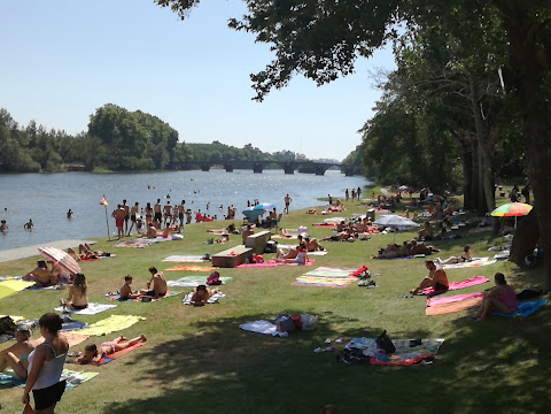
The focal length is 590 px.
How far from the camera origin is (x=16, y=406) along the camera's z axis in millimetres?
8841

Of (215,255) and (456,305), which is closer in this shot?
(456,305)

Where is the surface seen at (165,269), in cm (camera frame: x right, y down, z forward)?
(-383, 219, 2095)

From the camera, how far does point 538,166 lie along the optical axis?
10.8 metres

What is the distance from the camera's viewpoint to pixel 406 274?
60.0 ft

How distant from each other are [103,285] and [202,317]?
207 inches

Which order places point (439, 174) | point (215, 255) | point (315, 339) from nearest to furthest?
1. point (315, 339)
2. point (215, 255)
3. point (439, 174)

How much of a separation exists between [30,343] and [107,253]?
15.1 meters

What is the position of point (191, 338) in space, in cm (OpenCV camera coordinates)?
(-174, 272, 1234)

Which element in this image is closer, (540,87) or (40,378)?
(40,378)

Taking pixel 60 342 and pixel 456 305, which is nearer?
pixel 60 342

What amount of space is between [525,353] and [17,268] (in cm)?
1919

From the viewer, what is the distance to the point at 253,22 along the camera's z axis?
489 inches

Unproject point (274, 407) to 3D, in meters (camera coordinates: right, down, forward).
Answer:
(-0.01, 2.80, 8.30)

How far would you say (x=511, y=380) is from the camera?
320 inches

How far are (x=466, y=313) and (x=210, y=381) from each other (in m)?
5.67

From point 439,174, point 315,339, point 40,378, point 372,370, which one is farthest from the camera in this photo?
point 439,174

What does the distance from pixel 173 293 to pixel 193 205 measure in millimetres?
60341

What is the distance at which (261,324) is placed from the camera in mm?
13006

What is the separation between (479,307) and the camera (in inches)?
481

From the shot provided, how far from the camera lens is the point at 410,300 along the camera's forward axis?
14.6 meters

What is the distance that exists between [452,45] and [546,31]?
287 inches

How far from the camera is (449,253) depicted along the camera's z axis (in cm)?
2191
